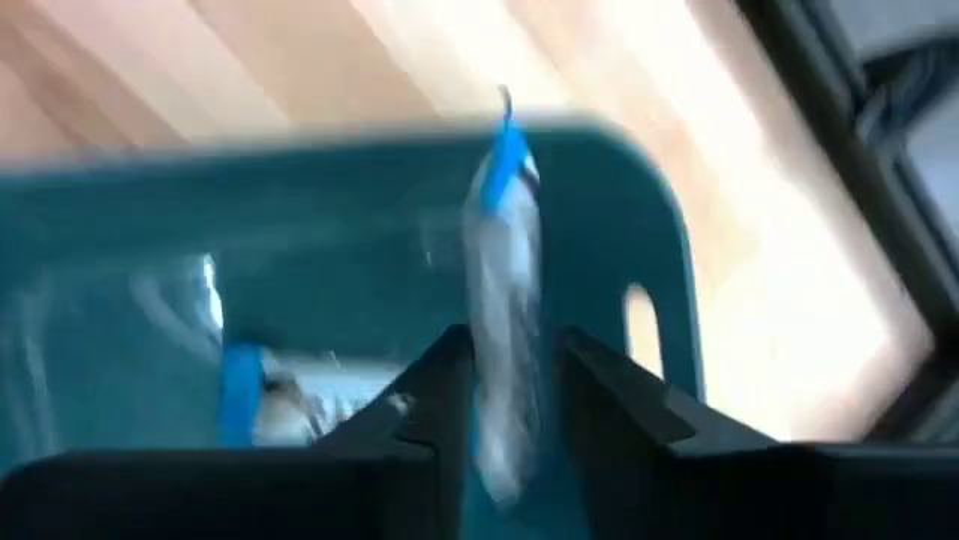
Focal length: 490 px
From the tips of the fingers, how far is it to the teal bin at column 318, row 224? [metres] Roughly is fine.

0.09 m in a straight line.

